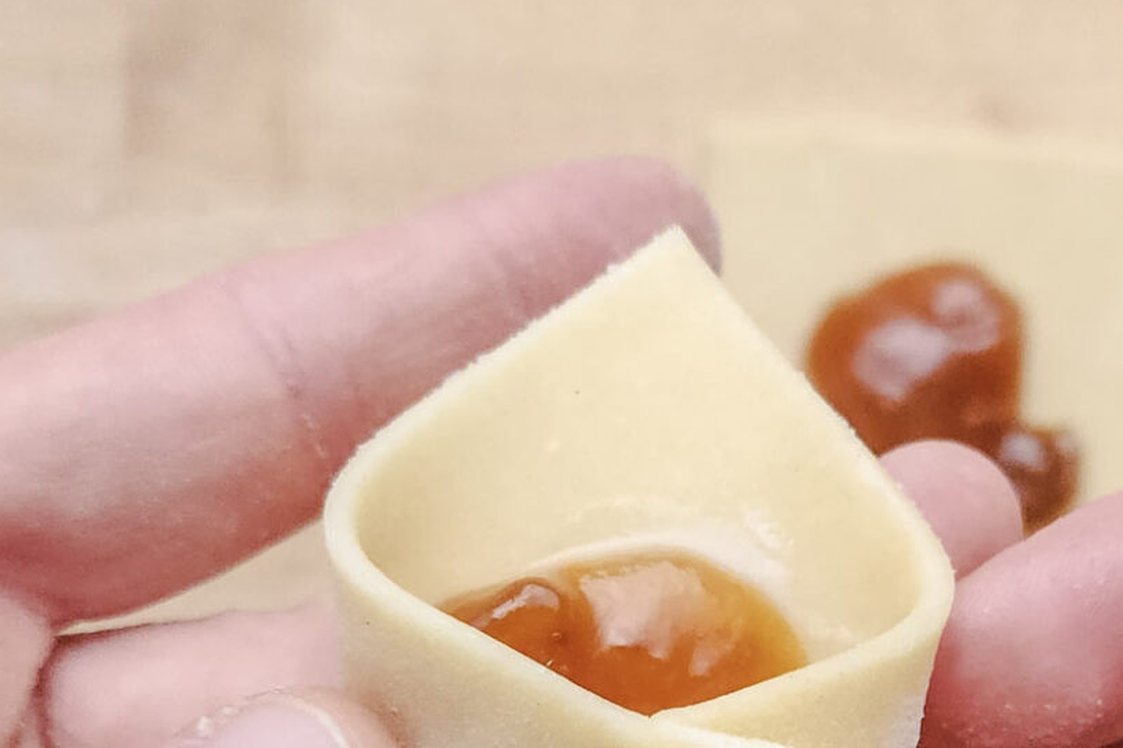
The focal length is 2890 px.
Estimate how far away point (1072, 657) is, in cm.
22.1
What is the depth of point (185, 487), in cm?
23.9
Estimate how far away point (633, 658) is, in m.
0.19
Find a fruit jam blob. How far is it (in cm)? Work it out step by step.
Location: (640, 627)
Endpoints: (446, 608), (804, 650)
Size in the image = sqrt((804 - 446)**2 + (650 - 608)**2) = 360 px
True size ~ 2.4 cm
Distance = focal length * true size / size in the image = 2890 * 2.4 / 360 = 19.3 cm
